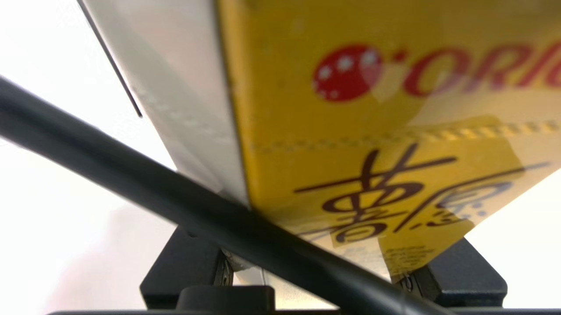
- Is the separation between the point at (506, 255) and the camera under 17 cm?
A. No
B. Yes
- A
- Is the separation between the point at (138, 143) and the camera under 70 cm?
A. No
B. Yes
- B
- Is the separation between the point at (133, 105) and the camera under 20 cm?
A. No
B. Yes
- A
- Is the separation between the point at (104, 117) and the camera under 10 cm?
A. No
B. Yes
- A
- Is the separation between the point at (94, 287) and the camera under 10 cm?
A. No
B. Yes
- A
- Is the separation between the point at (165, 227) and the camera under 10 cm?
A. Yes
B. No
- B
